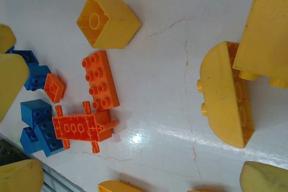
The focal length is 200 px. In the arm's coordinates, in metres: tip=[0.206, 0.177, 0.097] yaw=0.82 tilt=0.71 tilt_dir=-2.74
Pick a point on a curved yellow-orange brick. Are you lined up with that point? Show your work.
Curved yellow-orange brick: at (229, 96)
Going straight down, the gripper lands at: (208, 124)
Error right in the picture ≈ 0.022 m
Error up in the picture ≈ 0.030 m
Picture right, in the arm's axes = (cos(yaw), sin(yaw)) = (cos(0.82), sin(0.82)) = (0.682, 0.731)
Picture up, in the arm's axes = (-sin(yaw), cos(yaw)) = (-0.731, 0.682)
Move = error right × picture right + error up × picture up = 0.022 × (0.682, 0.731) + 0.030 × (-0.731, 0.682) = (-0.007, 0.037) m
Target = tip + move = (0.206, 0.177) + (-0.007, 0.037) = (0.199, 0.214) m
Distance to move = √((-0.007)² + 0.037²) = 0.038 m
Lined up (within 0.02 m)? 0.038 ≥ 0.02, so no
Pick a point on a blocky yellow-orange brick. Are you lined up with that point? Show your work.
Blocky yellow-orange brick: at (275, 37)
Going straight down, the gripper lands at: (208, 124)
Error right in the picture ≈ 0.042 m
Error up in the picture ≈ 0.062 m
Picture right, in the arm's axes = (cos(yaw), sin(yaw)) = (cos(0.82), sin(0.82)) = (0.682, 0.731)
Picture up, in the arm's axes = (-sin(yaw), cos(yaw)) = (-0.731, 0.682)
Move = error right × picture right + error up × picture up = 0.042 × (0.682, 0.731) + 0.062 × (-0.731, 0.682) = (-0.017, 0.073) m
Target = tip + move = (0.206, 0.177) + (-0.017, 0.073) = (0.189, 0.250) m
Distance to move = √((-0.017)² + 0.073²) = 0.075 m
Lined up (within 0.02 m)? 0.075 ≥ 0.02, so no
